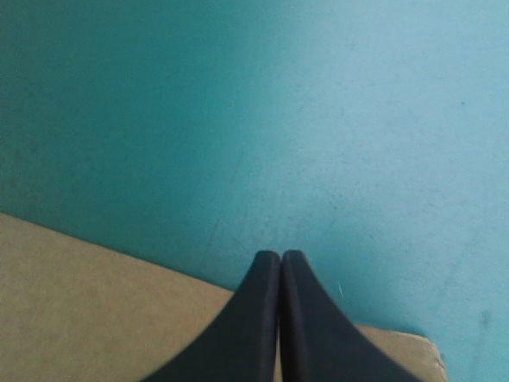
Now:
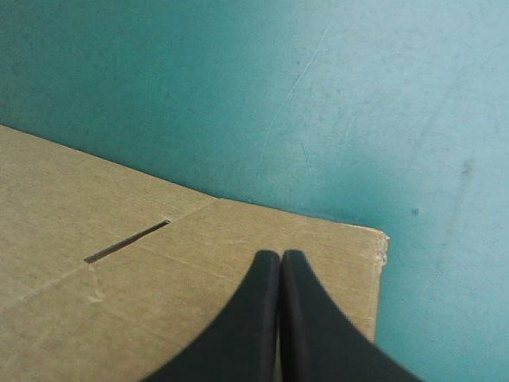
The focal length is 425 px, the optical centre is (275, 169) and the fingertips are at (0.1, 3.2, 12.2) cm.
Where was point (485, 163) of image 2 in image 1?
[501, 316]
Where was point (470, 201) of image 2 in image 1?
[489, 349]
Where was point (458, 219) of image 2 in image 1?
[479, 364]
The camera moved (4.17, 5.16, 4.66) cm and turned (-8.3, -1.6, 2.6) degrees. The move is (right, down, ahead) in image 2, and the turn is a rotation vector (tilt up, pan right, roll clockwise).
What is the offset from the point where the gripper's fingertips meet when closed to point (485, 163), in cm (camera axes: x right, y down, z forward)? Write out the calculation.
Match in image 1: (501, 316)
Lens distortion: small
With the camera's turn undone = (501, 316) rotated by (8.3, 1.6, -2.6) degrees = (513, 241)
Disparity in y = 241 − 163 = 78 px
Pixels from centre = 241 − 169 = 72 px
Depth = (focal length × move down − pixels from centre × move ahead) ÷ disparity = (425 × 5.16 − 72 × 4.66) ÷ 78 = (2193 − 335.52) ÷ 78 = 1857.48 ÷ 78 = 23.8 cm
Right of the camera = (x − centre x) × depth ÷ focal length = (485 − 275) × 23.8 ÷ 425 = 11.8 cm
Down from the camera = (y − centre y) × depth ÷ focal length = (163 − 169) × 23.8 ÷ 425 = -0.3 cm
From the fingertips = (right, down, depth) − fingertips = (11.8, -0.3, 23.8) − (0.1, 3.2, 12.2) = (11.7, -3.5, 11.6) cm
Between the fingers? no
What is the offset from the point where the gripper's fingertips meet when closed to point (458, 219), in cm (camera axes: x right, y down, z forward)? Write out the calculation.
Match in image 1: (479, 364)
Lens distortion: small
With the camera's turn undone = (479, 364) rotated by (8.3, 1.6, -2.6) degrees = (490, 287)
Disparity in y = 287 − 219 = 68 px
Pixels from centre = 287 − 169 = 118 px
Depth = (focal length × move down − pixels from centre × move ahead) ÷ disparity = (425 × 5.16 − 118 × 4.66) ÷ 68 = (2193 − 549.88) ÷ 68 = 1643.12 ÷ 68 = 24.2 cm
Right of the camera = (x − centre x) × depth ÷ focal length = (458 − 275) × 24.2 ÷ 425 = 10.4 cm
Down from the camera = (y − centre y) × depth ÷ focal length = (219 − 169) × 24.2 ÷ 425 = 2.8 cm
From the fingertips = (right, down, depth) − fingertips = (10.4, 2.8, 24.2) − (0.1, 3.2, 12.2) = (10.3, -0.4, 12.0) cm
Between the fingers? no
